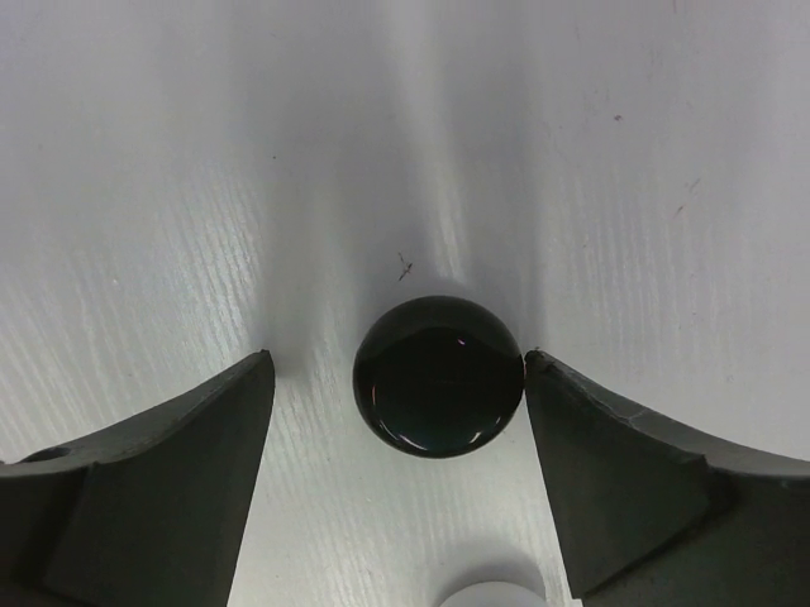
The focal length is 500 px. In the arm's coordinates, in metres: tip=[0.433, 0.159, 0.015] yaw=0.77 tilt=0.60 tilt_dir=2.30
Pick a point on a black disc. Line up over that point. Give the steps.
Black disc: at (437, 363)
Spot straight below the gripper: (398, 360)
Gap right in the image ≈ 0.010 m
Gap up in the image ≈ 0.006 m
Image right, in the arm's axes = (cos(yaw), sin(yaw)) = (cos(0.77), sin(0.77)) = (0.718, 0.696)
Image up, in the arm's axes = (-sin(yaw), cos(yaw)) = (-0.696, 0.718)
Move = gap right · image right + gap up · image up = 0.010 · (0.718, 0.696) + 0.006 · (-0.696, 0.718) = (0.003, 0.011) m
New position = tip + move = (0.433, 0.159) + (0.003, 0.011) = (0.436, 0.170) m
Distance to move = √(0.003² + 0.011²) = 0.011 m
Already lined up (within 0.02 m)? 0.011 < 0.02, so yes
